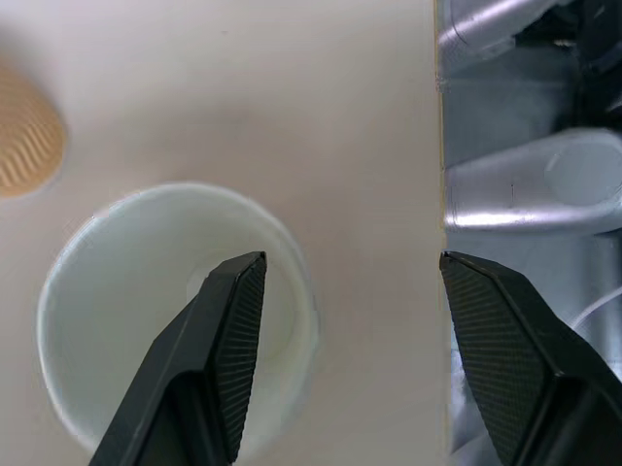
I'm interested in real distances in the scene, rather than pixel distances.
1. Distance from the spot at pixel (x=524, y=425) to the spot at pixel (x=179, y=289)? Reply in plain English.
That's roughly 10.8 centimeters.
2. What's the range from the camera to the spot at pixel (x=475, y=271)? Reply in plain English.
Around 8.4 centimeters.
3. How far off is the spot at pixel (x=506, y=291) from whoever took this picture? Reply in plain English.
About 7.3 centimeters.
4. Is the spot at pixel (x=501, y=296) more than 17 centimeters from where the picture was taken?
Nope
5. quick q: the spot at pixel (x=524, y=425) under 20 centimeters from the cam?
Yep
